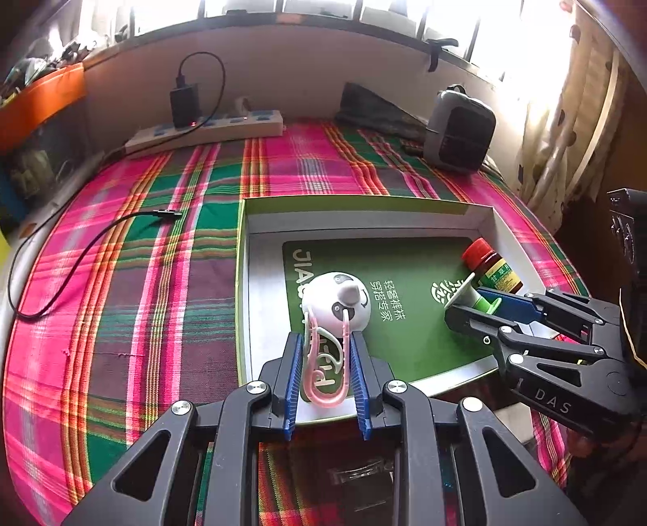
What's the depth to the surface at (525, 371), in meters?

0.076 meters

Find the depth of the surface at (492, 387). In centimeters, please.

13.5 centimeters

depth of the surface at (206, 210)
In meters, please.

0.203 meters

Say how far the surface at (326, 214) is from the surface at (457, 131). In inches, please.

10.7 inches

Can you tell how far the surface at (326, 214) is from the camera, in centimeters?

18.9 centimeters

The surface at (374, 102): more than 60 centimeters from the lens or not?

no

